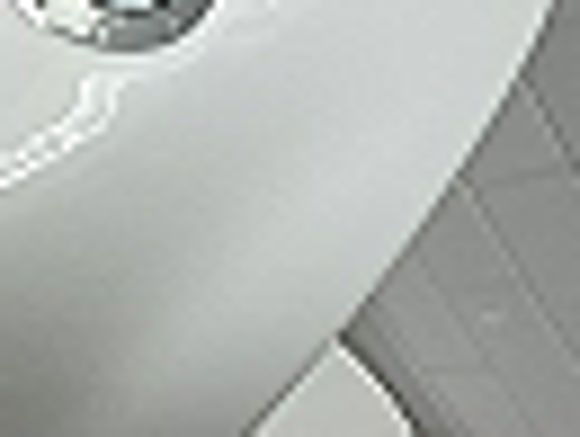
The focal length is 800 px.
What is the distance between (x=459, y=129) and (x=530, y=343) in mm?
350

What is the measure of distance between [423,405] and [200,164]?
1.810ft

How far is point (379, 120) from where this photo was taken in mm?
227

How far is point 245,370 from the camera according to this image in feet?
0.638

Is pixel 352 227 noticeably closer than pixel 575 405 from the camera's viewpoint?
Yes

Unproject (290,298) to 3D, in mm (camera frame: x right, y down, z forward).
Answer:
(0, 21, 203)

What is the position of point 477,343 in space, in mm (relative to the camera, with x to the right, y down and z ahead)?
(141, 94, 593)

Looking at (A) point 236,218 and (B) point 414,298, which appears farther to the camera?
(B) point 414,298

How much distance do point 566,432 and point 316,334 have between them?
0.454 meters

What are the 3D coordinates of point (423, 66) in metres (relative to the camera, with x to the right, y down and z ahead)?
(0.040, -0.045, 0.241)

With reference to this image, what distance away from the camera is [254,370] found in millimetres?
196

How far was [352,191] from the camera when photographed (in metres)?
0.218

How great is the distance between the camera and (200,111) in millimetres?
193

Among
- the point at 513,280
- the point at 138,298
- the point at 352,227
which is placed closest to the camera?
the point at 138,298

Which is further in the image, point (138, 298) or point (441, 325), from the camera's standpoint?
point (441, 325)

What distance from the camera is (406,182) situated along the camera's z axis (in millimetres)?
230

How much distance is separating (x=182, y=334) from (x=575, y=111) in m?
0.310

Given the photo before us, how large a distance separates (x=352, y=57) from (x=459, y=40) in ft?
0.153

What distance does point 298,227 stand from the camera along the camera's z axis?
206mm

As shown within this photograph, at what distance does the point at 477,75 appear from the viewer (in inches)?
10.02

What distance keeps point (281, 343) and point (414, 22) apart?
0.107 metres

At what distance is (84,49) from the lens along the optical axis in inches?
7.00

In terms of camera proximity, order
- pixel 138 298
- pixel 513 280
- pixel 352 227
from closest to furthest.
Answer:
pixel 138 298, pixel 352 227, pixel 513 280
